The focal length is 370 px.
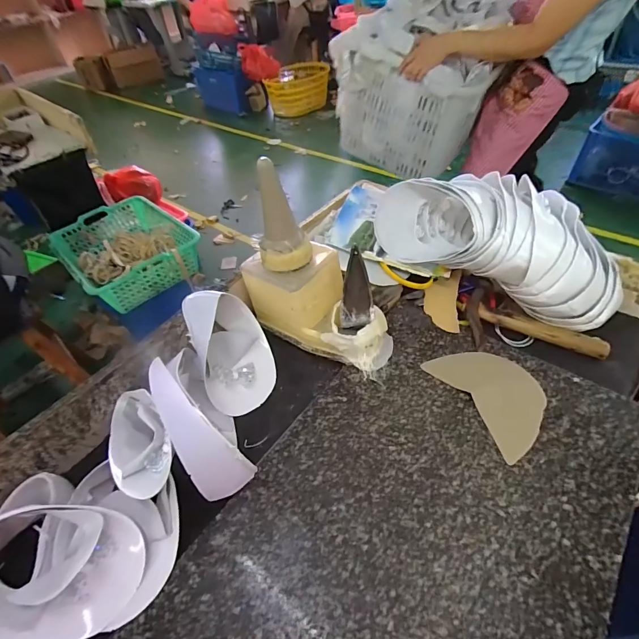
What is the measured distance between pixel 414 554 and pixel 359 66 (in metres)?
1.220

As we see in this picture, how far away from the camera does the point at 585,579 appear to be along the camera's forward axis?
0.348m

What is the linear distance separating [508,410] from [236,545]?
352 mm

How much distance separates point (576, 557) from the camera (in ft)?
1.181

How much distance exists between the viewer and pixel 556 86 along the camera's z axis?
39.09 inches

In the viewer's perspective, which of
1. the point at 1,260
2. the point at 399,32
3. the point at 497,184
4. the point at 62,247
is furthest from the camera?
the point at 62,247

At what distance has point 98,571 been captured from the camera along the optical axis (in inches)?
14.67

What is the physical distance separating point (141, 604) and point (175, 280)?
894 mm

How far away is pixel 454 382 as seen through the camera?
497mm

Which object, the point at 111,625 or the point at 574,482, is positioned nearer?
the point at 111,625

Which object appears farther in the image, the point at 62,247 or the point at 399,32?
the point at 62,247

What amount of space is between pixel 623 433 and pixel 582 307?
0.160m

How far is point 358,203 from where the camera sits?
656mm

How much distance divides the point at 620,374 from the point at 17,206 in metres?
2.617

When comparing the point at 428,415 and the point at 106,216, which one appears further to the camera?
the point at 106,216

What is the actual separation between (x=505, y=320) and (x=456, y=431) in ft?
0.645

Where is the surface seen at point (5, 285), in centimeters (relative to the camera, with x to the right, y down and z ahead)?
(-76.2, -8.2, 91.0)

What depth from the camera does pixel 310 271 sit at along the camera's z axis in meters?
0.512

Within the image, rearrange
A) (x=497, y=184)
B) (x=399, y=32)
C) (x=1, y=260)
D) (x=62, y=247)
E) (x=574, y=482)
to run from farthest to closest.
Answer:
(x=62, y=247) → (x=399, y=32) → (x=1, y=260) → (x=497, y=184) → (x=574, y=482)

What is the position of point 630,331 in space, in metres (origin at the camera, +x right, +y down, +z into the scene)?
(0.450, 0.017, 0.542)

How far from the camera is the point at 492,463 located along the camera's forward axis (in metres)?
0.427

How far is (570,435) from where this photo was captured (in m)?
0.439

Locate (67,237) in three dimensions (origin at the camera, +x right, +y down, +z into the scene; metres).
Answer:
(-0.794, -0.260, 1.180)
